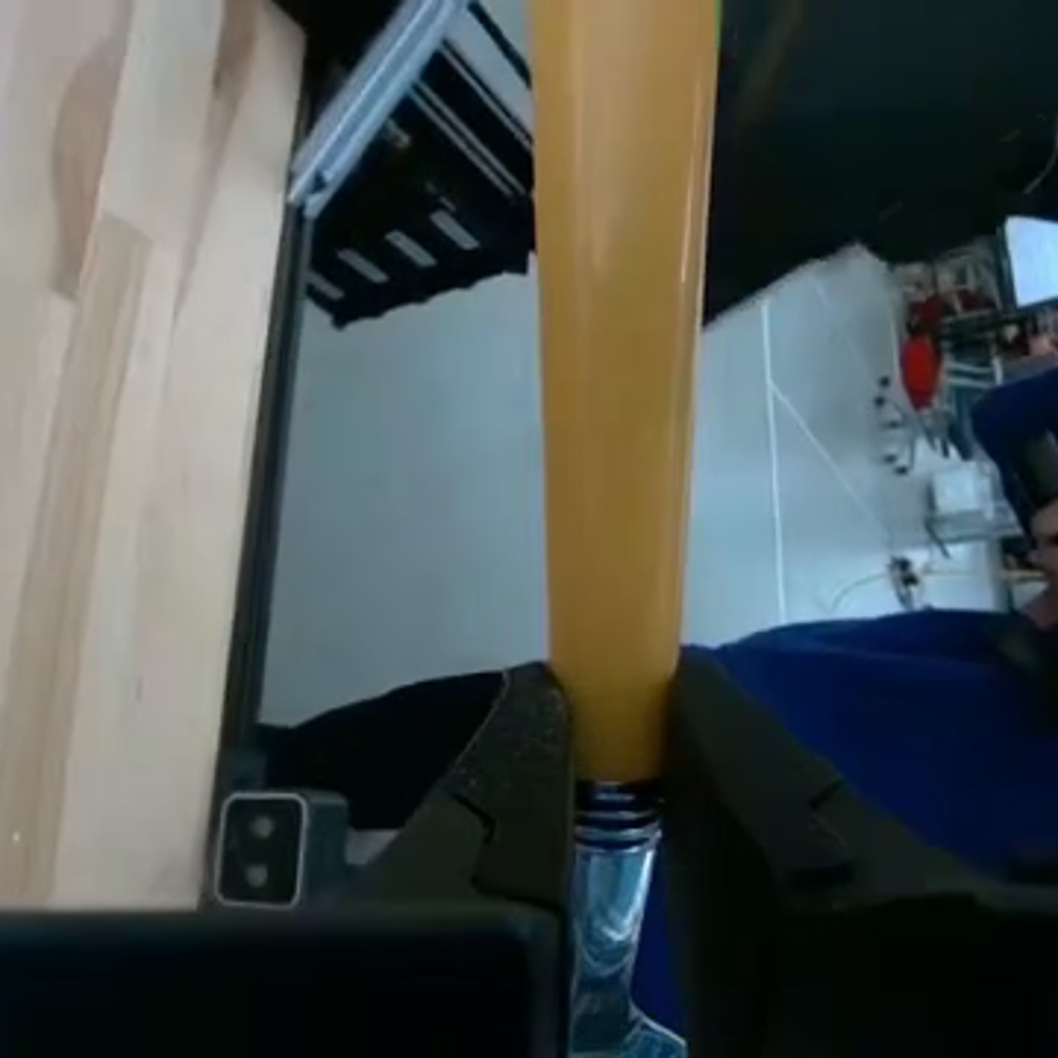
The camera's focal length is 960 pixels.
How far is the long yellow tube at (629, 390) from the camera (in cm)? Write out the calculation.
Real size ≈ 1.5 cm
Edge pixels: (545, 390), (692, 390)
Size in the image = 692 - 545 = 147 px
Depth = focal length · real size / size in the image = 960 · 1.5 / 147 = 9.8 cm
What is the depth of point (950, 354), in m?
4.689
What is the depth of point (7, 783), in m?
0.321
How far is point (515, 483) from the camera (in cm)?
231.0
